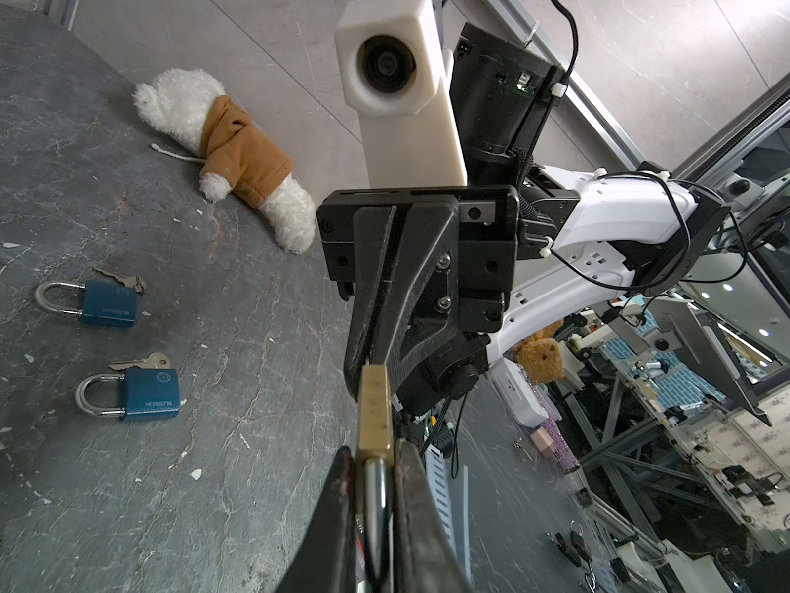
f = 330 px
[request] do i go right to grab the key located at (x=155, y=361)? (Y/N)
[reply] N
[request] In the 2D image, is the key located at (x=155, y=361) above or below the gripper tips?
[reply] Above
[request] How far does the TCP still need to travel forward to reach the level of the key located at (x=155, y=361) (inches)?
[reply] 6.4 inches
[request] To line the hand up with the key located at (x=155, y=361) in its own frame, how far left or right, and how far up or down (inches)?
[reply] 7.3 inches to the left, 3.7 inches down
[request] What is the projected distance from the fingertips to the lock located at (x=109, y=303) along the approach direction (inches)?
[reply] 7.0 inches
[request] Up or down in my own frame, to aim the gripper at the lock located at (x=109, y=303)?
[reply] Down
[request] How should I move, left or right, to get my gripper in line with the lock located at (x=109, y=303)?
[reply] Left
